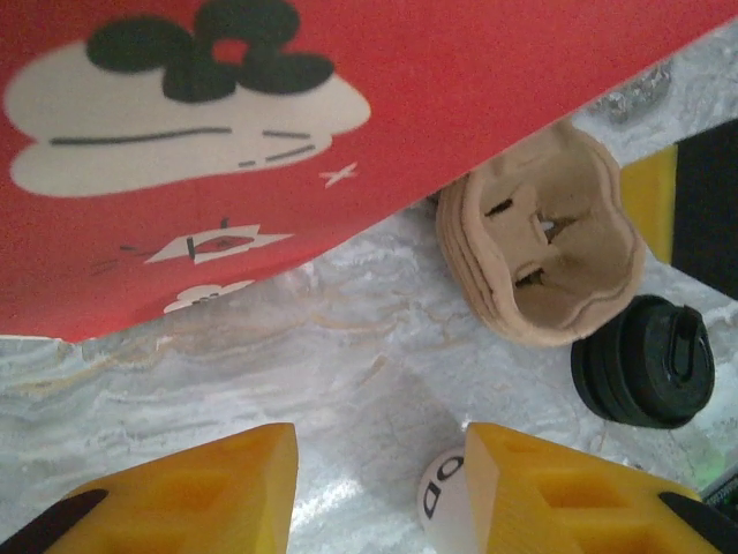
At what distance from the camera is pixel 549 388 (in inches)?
12.16

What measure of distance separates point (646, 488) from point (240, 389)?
0.710 ft

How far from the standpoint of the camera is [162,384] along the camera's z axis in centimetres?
23.4

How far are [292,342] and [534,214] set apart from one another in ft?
0.540

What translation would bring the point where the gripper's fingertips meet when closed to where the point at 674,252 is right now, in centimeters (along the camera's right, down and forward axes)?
(8.6, -4.2, 3.8)

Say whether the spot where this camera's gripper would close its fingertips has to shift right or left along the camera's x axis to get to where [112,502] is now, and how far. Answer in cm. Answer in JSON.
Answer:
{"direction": "left", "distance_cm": 3.7}

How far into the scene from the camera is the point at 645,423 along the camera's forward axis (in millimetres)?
288

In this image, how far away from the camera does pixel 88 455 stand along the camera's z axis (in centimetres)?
22.2

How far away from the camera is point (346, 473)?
0.859 ft

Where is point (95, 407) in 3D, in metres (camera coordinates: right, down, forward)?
(-0.140, 0.065, 0.224)

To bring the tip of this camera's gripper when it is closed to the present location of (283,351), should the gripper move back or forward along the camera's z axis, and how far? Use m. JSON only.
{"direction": "forward", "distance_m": 0.162}

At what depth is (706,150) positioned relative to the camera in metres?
0.115

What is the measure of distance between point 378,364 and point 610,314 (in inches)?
5.17

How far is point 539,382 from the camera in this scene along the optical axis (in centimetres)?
30.7

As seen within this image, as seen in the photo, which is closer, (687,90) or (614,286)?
(614,286)

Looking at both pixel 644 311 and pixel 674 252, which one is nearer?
pixel 674 252

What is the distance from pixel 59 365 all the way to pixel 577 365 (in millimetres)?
309

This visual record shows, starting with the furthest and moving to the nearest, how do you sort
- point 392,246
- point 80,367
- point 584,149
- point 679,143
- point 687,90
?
1. point 687,90
2. point 392,246
3. point 584,149
4. point 80,367
5. point 679,143

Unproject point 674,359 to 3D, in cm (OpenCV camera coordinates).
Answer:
(19.1, 5.2, 28.6)

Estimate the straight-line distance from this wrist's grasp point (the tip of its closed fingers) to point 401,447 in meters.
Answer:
0.193

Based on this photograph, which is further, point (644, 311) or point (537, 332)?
point (644, 311)

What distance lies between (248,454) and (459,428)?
9.18 inches

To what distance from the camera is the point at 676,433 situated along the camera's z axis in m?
0.343

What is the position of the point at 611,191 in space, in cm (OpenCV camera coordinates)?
(13.1, -4.8, 24.9)

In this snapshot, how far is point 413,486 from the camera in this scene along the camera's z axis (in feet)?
0.899

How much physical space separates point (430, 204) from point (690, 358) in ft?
0.646

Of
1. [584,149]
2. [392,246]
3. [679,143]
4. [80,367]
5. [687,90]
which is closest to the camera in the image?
[679,143]
